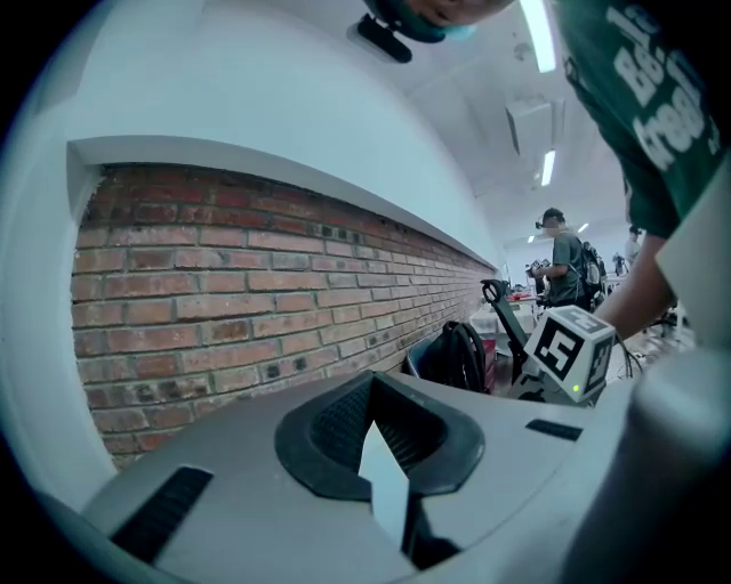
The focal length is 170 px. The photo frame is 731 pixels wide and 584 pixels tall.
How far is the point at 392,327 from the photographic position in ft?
2.449

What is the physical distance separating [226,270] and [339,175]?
0.406 metres

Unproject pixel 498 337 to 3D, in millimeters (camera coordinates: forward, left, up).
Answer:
(1355, -1207, -432)

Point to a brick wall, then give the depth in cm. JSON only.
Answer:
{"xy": [230, 309], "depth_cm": 34.9}

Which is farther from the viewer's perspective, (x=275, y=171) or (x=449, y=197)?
(x=449, y=197)

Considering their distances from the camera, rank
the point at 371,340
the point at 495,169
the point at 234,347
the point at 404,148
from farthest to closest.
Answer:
the point at 495,169 → the point at 404,148 → the point at 371,340 → the point at 234,347

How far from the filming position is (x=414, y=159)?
0.874 m

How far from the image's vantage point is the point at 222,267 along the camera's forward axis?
0.346 m

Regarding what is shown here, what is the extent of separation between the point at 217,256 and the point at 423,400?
19.52 inches

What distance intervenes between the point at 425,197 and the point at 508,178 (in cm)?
325.1

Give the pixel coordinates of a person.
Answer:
[562,254]

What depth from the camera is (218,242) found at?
1.125ft

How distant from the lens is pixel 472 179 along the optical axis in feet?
8.787

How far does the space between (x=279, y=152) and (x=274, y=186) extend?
0.500 ft

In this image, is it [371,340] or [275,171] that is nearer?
[275,171]

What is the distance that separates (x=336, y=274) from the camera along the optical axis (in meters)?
0.581

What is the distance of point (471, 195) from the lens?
237.5cm

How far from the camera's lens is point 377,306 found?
0.700 meters

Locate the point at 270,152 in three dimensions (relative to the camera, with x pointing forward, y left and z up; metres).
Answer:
(0.306, 0.228, 0.323)
